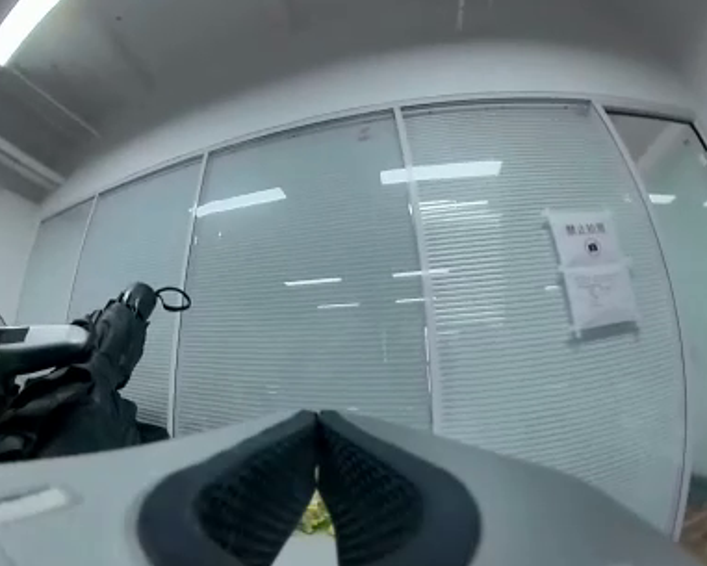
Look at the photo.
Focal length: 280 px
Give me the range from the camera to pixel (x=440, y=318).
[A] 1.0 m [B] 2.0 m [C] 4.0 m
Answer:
[A]
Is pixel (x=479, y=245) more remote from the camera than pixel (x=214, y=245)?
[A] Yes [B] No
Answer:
[B]
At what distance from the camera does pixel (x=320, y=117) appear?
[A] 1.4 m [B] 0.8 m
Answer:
[A]
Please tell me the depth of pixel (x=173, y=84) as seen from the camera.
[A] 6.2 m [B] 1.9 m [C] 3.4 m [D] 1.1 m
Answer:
[B]
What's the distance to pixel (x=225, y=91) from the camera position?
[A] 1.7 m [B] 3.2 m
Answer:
[A]
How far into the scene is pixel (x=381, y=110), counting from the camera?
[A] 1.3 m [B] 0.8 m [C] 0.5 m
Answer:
[A]
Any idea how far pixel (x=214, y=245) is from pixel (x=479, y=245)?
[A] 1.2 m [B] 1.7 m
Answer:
[A]
